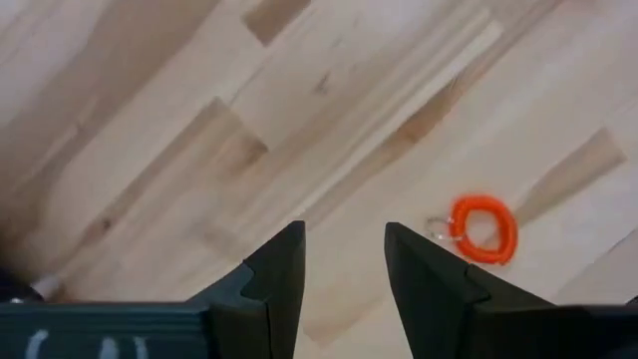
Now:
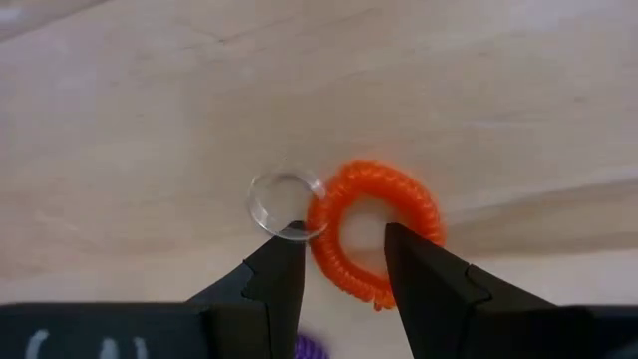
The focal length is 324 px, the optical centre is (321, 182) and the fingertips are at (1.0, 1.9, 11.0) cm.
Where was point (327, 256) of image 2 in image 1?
[464, 247]
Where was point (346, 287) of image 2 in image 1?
[479, 259]
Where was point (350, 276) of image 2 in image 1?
[481, 253]
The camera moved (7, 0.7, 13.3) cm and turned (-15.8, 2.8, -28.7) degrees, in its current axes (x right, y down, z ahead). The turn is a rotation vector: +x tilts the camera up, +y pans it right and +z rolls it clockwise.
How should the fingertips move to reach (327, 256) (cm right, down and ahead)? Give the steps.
Same point in image 1: (464, 247)
Lens distortion: small
With the camera's turn undone = (464, 247) rotated by (15.8, -2.8, 28.7) degrees = (416, 213)
Disparity in x = 416 - 327 = 89 px
Pixels from centre = 416 - 321 = 95 px
Depth = (focal length × move right - pixels from centre × move ahead) / disparity = (324 × 7 - 95 × 13.3) / 89 = (2268 - 1263.5) / 89 = 1004.5 / 89 = 11.3 cm
Right of the camera = (x - centre x) × depth / focal length = (327 - 321) × 11.3 / 324 = 0.2 cm
Down from the camera = (y - centre y) × depth / focal length = (256 - 182) × 11.3 / 324 = 2.6 cm
Offset = (right, down, depth) - fingertips = (0.2, 2.6, 11.3) - (1.0, 1.9, 11.0) = (-0.8, 0.7, 0.3) cm
If I closed now, would that point be between the fingertips? yes
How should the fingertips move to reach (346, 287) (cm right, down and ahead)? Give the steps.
Same point in image 1: (479, 259)
Lens distortion: small
With the camera's turn undone = (479, 259) rotated by (15.8, -2.8, 28.7) degrees = (422, 229)
Disparity in x = 422 - 346 = 76 px
Pixels from centre = 422 - 321 = 101 px
Depth = (focal length × move right - pixels from centre × move ahead) / disparity = (324 × 7 - 101 × 13.3) / 76 = (2268 - 1343.3) / 76 = 924.7 / 76 = 12.2 cm
Right of the camera = (x - centre x) × depth / focal length = (346 - 321) × 12.2 / 324 = 0.9 cm
Down from the camera = (y - centre y) × depth / focal length = (287 - 182) × 12.2 / 324 = 4.0 cm
Offset = (right, down, depth) - fingertips = (0.9, 4.0, 12.2) - (1.0, 1.9, 11.0) = (-0.1, 2.1, 1.2) cm
If I closed now, would that point be between the fingertips? no
